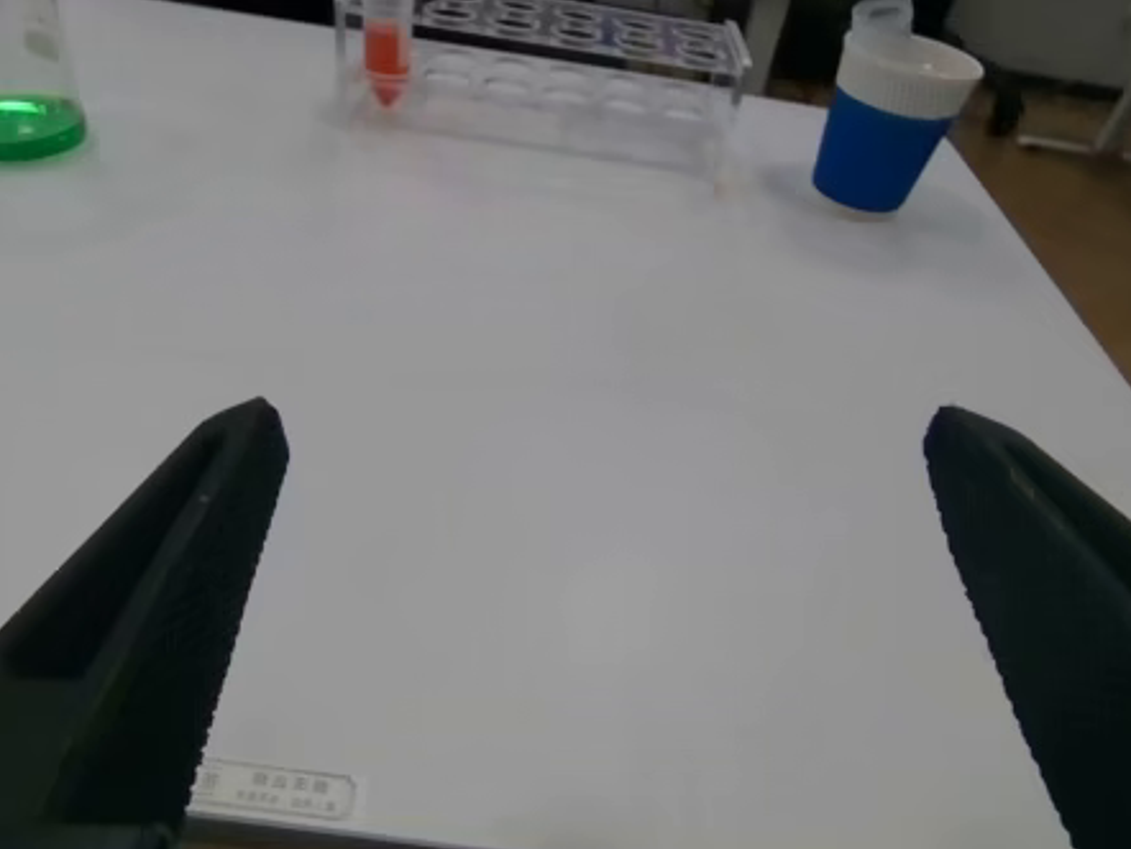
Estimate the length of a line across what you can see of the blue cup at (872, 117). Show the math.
Real span ≈ 6.2 cm
Opposite edges: (835, 105), (939, 140)
Apparent span = sqrt((939 - 835)^2 + (140 - 105)^2) = 110 px
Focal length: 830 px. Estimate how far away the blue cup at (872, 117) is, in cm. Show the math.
Depth = focal length * real span / apparent span = 830 * 6.2 / 110 = 46.8 cm
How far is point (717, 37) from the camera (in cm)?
50.9
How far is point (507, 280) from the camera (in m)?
0.410
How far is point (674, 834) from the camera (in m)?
0.223
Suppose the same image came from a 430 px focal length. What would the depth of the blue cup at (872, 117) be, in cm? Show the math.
Depth = focal length * real span / apparent span = 430 * 6.2 / 110 = 24.2 cm
